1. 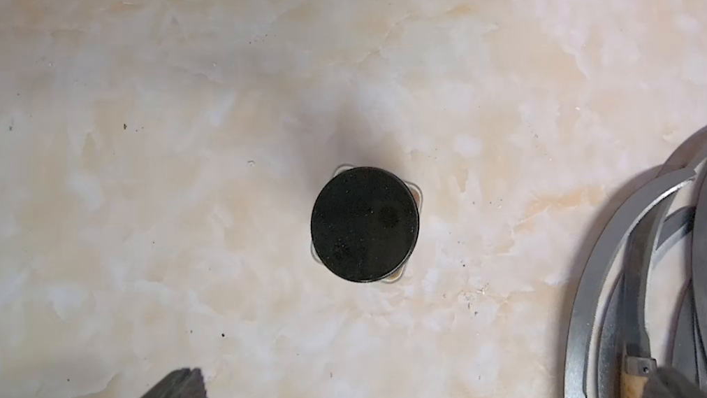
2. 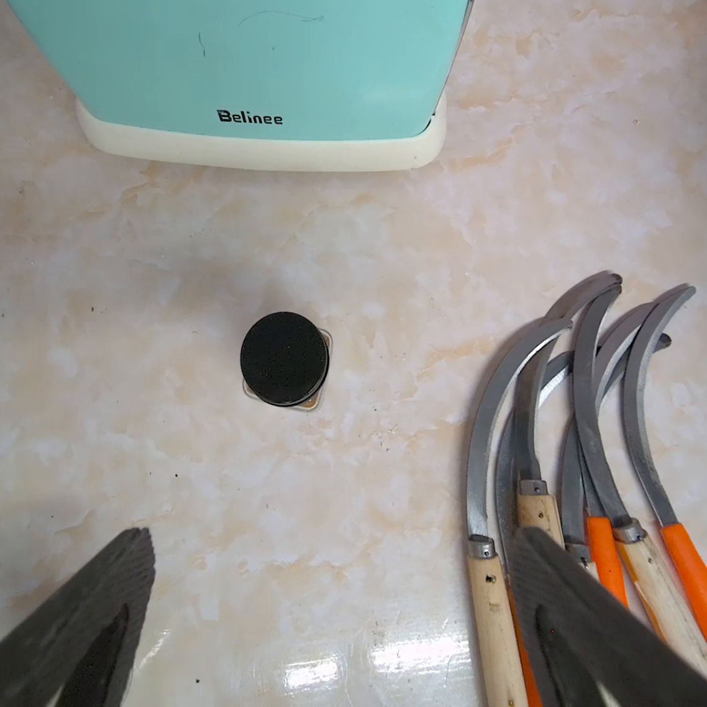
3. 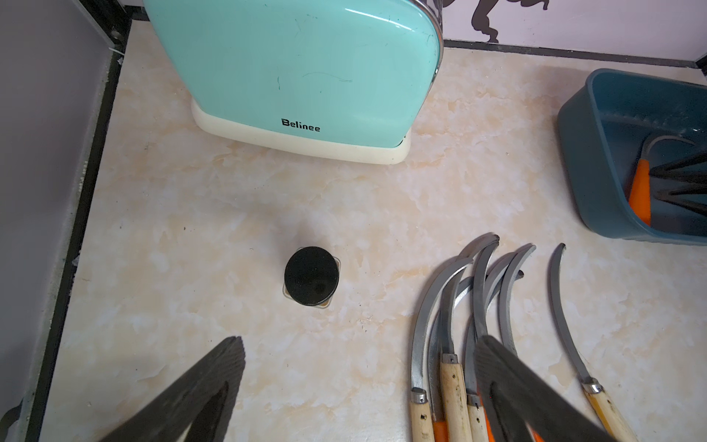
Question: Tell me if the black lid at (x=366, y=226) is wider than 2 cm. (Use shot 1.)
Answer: Yes

